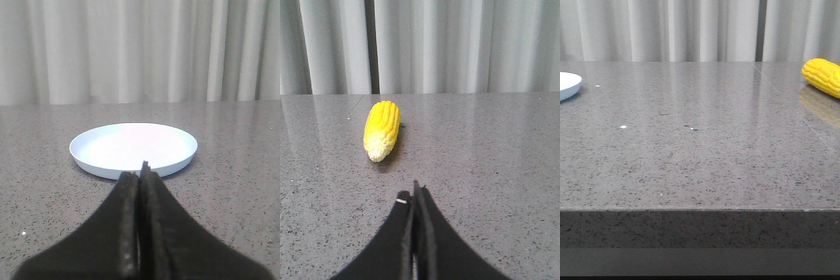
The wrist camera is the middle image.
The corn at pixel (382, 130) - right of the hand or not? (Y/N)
N
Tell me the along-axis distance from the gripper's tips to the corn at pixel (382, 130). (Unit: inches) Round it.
10
